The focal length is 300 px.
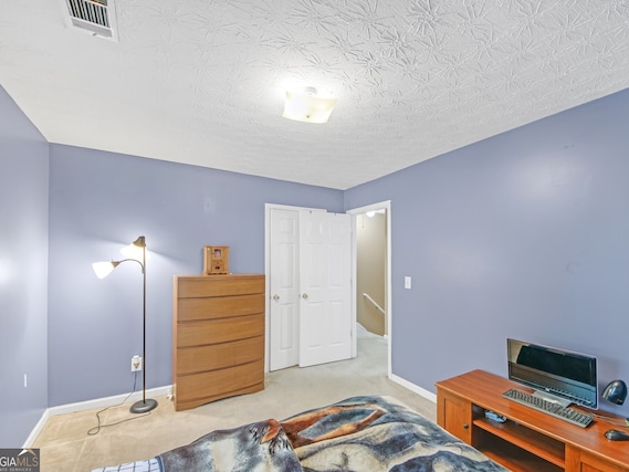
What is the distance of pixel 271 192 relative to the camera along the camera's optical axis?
155 inches

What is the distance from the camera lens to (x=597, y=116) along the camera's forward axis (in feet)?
6.23

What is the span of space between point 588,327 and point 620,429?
558mm

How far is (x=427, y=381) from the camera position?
304 cm

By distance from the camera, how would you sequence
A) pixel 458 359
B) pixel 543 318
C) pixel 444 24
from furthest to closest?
pixel 458 359, pixel 543 318, pixel 444 24

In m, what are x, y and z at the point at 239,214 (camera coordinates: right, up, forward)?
(-0.91, 0.26, 3.70)

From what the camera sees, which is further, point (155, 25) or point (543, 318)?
point (543, 318)

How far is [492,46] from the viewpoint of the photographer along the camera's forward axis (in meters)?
1.43

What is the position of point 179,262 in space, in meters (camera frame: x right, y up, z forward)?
(-1.46, -0.29, 3.32)

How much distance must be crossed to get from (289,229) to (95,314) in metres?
2.22

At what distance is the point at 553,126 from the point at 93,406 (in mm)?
4524

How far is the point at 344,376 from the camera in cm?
359

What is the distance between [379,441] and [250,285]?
213cm

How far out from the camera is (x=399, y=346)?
340 centimetres

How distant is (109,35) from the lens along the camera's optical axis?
1.40 meters

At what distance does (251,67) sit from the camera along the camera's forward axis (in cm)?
164

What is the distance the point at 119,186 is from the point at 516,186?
3606 millimetres

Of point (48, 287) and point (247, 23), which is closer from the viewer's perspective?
point (247, 23)

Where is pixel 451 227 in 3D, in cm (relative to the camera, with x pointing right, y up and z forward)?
(132, 8, 286)

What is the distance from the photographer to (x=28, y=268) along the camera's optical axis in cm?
230

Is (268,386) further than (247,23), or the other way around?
(268,386)

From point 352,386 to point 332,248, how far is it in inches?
68.7

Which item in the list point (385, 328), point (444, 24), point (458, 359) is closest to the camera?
point (444, 24)
